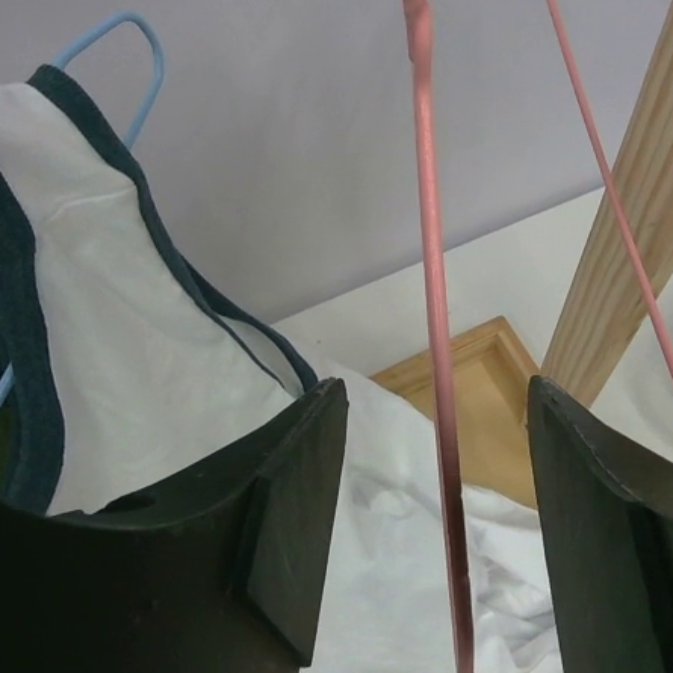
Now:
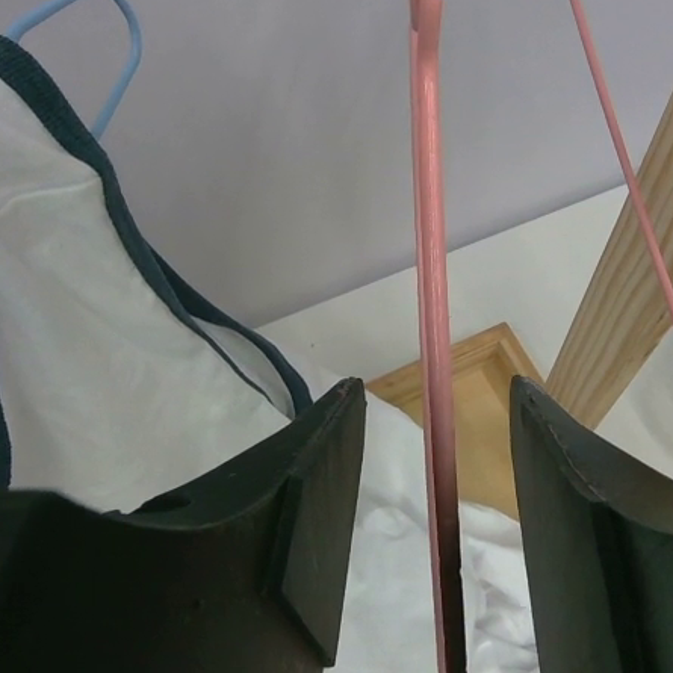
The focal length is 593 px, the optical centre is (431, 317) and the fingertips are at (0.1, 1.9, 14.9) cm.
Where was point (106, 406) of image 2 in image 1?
[140, 388]
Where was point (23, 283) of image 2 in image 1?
[72, 278]
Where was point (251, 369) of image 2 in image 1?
[266, 358]
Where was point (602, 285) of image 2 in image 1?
[587, 273]
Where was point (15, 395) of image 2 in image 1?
[66, 377]
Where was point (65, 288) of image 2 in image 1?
[106, 282]
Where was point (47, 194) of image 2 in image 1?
[92, 201]
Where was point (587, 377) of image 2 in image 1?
[578, 360]
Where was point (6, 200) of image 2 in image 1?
[59, 206]
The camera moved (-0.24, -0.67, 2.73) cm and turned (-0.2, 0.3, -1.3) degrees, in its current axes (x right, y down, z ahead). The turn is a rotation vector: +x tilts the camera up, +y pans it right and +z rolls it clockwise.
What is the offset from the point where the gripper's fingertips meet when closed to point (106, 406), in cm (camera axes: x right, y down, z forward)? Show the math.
Match in image 1: (140, 388)
Lens distortion: small
Without the rotation = (140, 388) rotated by (0.2, -0.3, 1.3) degrees = (135, 379)
Shift in x = 135 - 106 = 29 px
Pixels from centre = 135 - 431 = -296 px
Depth = (focal length * move right - pixels from centre * move ahead) / shift = (593 * (-0.24) - (-296) * 2.73) / 29 = (-142.32 - (-808.08)) / 29 = 665.76 / 29 = 23.0 cm
Right of the camera = (x - centre x) * depth / focal length = (106 - 431) * 23.0 / 593 = -12.6 cm
Down from the camera = (y - centre y) * depth / focal length = (406 - 317) * 23.0 / 593 = 3.5 cm
Offset = (right, down, depth) - fingertips = (-12.6, 3.5, 23.0) - (0.1, 1.9, 14.9) = (-12.7, 1.6, 8.1) cm
Would closing now pinch that exact spot? no
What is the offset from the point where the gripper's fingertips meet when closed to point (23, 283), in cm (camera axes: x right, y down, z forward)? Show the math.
Match in image 1: (72, 278)
Lens distortion: small
Without the rotation = (72, 278) rotated by (0.2, -0.3, 1.3) degrees = (69, 268)
Shift in x = 69 - 23 = 46 px
Pixels from centre = 69 - 431 = -362 px
Depth = (focal length * move right - pixels from centre * move ahead) / shift = (593 * (-0.24) - (-362) * 2.73) / 46 = (-142.32 - (-988.26)) / 46 = 845.94 / 46 = 18.4 cm
Right of the camera = (x - centre x) * depth / focal length = (23 - 431) * 18.4 / 593 = -12.7 cm
Down from the camera = (y - centre y) * depth / focal length = (283 - 317) * 18.4 / 593 = -1.1 cm
Offset = (right, down, depth) - fingertips = (-12.7, -1.1, 18.4) - (0.1, 1.9, 14.9) = (-12.8, -3.0, 3.5) cm
Would closing now pinch that exact spot? no
